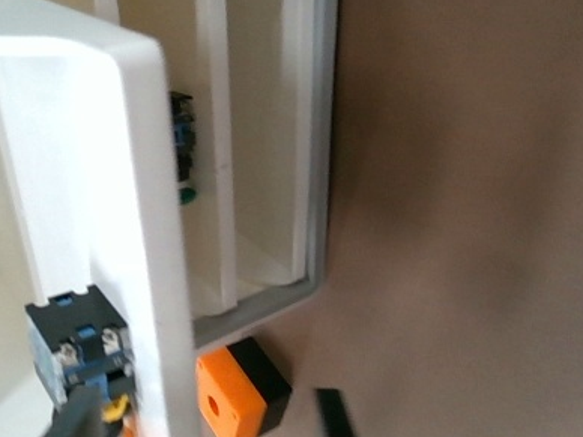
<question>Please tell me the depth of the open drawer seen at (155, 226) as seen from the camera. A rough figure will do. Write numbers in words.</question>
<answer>one hundred sixty-seven millimetres</answer>
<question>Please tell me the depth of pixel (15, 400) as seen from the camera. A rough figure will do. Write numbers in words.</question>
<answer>three hundred fifty-seven millimetres</answer>
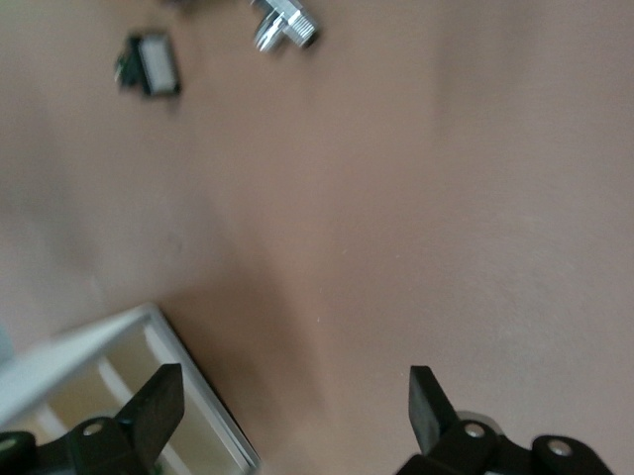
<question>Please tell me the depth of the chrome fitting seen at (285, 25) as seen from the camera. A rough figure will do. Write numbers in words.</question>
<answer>two hundred sixty-two millimetres</answer>
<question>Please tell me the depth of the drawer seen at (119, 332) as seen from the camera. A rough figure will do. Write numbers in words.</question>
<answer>four hundred thirty-five millimetres</answer>
